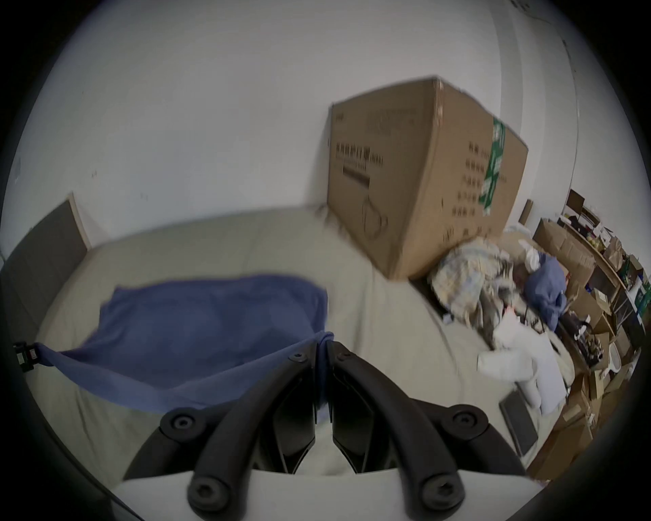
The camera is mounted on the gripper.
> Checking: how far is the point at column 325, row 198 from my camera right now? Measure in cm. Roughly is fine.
93 centimetres
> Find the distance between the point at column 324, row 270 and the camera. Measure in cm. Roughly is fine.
51 centimetres
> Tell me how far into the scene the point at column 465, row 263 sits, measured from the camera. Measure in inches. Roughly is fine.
15 inches
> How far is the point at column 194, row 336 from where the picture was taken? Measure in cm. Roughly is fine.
29 centimetres
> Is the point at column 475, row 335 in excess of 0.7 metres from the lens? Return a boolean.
false
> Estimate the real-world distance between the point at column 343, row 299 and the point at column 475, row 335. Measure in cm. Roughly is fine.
33 centimetres
